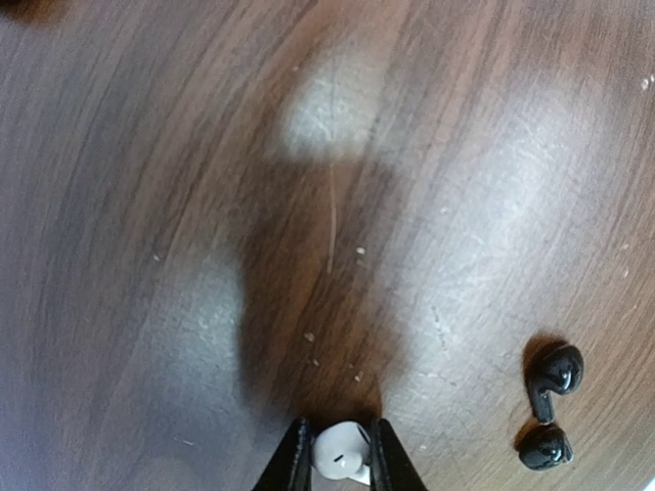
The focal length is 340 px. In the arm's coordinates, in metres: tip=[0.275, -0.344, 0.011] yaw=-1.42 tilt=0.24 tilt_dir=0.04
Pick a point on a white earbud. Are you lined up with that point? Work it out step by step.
White earbud: at (342, 449)
Where the gripper would land: (340, 434)
Offset right in the picture ≈ 0.001 m
Offset up in the picture ≈ -0.001 m
Picture right, in the arm's axes = (cos(yaw), sin(yaw)) = (cos(-1.42), sin(-1.42)) = (0.150, -0.989)
Picture up, in the arm's axes = (-sin(yaw), cos(yaw)) = (0.989, 0.150)
Move = offset right * picture right + offset up * picture up = 0.001 * (0.150, -0.989) + (-0.001) * (0.989, 0.150) = (-0.001, -0.001) m
Target = tip + move = (0.275, -0.344) + (-0.001, -0.001) = (0.274, -0.345) m
Length of the move = sqrt((-0.001)^2 + (-0.001)^2) = 0.001 m
Lined up (within 0.02 m)? 0.001 < 0.02, so yes
